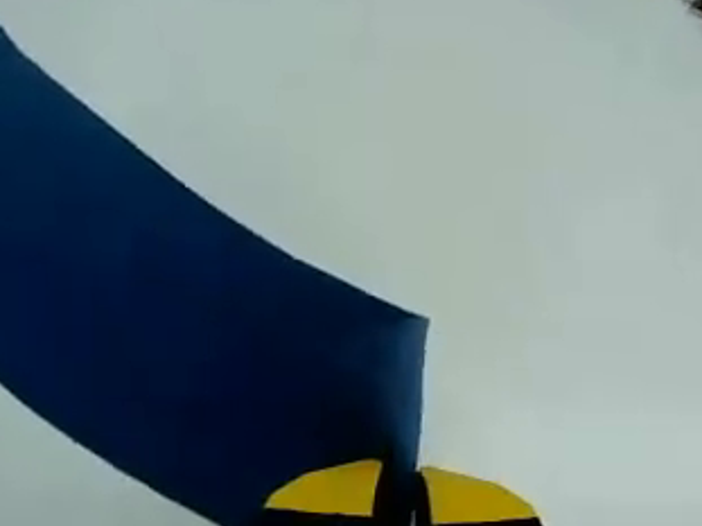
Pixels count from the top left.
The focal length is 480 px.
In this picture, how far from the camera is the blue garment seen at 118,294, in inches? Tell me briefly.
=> Close to 6.6 inches.
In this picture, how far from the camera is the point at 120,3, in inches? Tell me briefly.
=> Close to 10.6 inches.
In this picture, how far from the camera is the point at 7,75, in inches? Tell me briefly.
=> Close to 8.4 inches.
